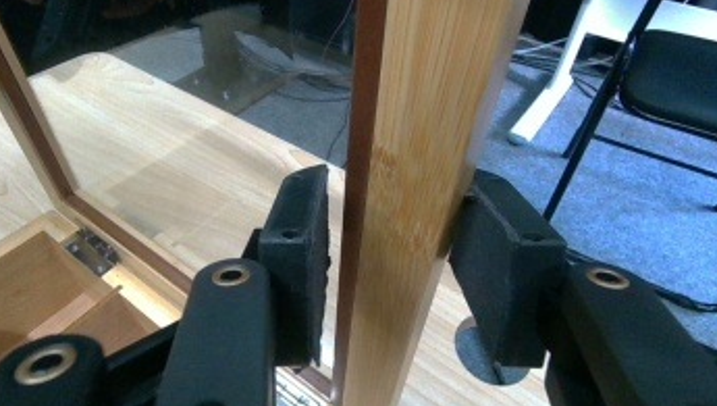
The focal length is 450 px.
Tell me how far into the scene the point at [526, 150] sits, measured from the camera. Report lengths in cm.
around 140.8cm

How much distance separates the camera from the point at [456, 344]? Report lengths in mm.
around 304mm

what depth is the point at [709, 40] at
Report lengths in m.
around 1.011m

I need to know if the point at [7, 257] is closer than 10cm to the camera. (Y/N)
N

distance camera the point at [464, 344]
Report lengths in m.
around 0.308m

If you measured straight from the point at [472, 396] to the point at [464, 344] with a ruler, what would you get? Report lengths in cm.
around 3.7cm

